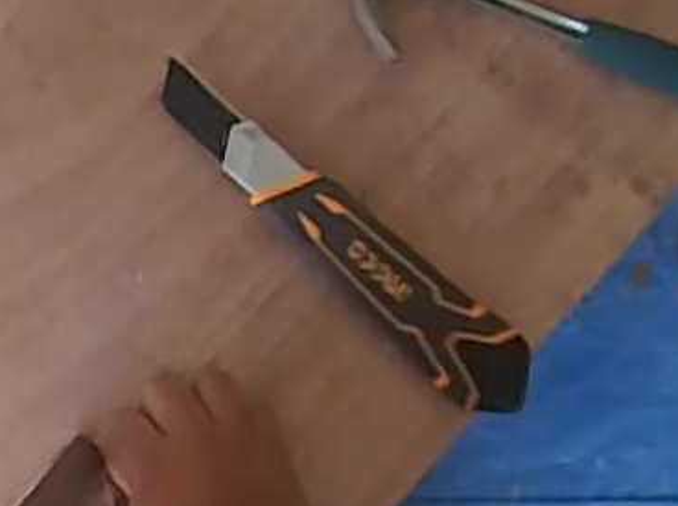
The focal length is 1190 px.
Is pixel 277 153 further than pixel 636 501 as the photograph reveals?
No

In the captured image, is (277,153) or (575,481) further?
(575,481)

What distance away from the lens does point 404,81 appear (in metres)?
0.604

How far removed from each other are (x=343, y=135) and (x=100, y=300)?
0.148 m

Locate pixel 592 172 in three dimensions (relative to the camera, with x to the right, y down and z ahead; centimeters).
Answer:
(13.2, -4.2, 61.7)

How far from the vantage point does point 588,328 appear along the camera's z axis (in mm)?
1232

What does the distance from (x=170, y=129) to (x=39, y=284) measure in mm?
100

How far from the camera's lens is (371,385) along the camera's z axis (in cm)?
59.2

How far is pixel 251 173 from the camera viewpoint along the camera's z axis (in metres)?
0.586

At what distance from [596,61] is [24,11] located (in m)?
0.295

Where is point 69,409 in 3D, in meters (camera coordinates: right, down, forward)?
(-0.132, 0.077, 0.583)

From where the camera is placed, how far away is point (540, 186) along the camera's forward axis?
61.5 cm

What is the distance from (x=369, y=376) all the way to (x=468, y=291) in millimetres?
68

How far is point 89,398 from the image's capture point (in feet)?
1.916

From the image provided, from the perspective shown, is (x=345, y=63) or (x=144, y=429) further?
(x=345, y=63)

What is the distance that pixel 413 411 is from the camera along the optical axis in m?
0.589

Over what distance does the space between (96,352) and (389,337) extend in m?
0.145

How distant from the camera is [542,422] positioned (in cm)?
122.8

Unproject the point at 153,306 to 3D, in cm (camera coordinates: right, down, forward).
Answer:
(-9.2, 2.6, 58.8)

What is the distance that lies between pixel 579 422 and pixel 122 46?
2.545ft

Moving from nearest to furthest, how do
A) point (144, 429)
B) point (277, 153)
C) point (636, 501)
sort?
1. point (144, 429)
2. point (277, 153)
3. point (636, 501)

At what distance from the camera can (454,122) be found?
0.611 m

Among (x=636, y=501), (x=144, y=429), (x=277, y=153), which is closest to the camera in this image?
(x=144, y=429)
